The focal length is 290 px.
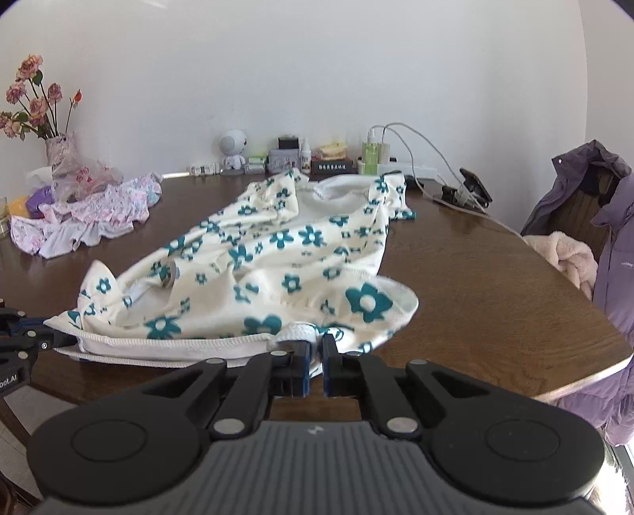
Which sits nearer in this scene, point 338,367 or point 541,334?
point 338,367

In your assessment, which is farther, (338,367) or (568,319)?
(568,319)

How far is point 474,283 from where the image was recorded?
29.3 cm

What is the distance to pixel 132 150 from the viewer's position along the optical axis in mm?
799

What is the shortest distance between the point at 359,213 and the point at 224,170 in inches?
22.66

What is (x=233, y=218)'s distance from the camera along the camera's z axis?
40.2 cm

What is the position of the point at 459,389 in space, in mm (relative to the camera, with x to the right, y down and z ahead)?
(40, 34, 72)

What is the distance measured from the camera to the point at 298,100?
75.5cm

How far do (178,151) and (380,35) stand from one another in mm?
711

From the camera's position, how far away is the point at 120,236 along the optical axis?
414mm

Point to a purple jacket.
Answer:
[618,246]

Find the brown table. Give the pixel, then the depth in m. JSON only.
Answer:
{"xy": [476, 285], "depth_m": 0.289}

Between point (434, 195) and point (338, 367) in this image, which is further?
point (434, 195)

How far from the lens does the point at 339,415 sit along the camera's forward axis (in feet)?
0.542

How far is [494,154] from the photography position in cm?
80.9

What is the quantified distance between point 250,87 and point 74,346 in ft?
2.680

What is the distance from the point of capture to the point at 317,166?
0.752 m

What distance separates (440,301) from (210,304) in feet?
0.673

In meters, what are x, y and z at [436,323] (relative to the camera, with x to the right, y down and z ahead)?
(0.104, 0.047, 0.240)
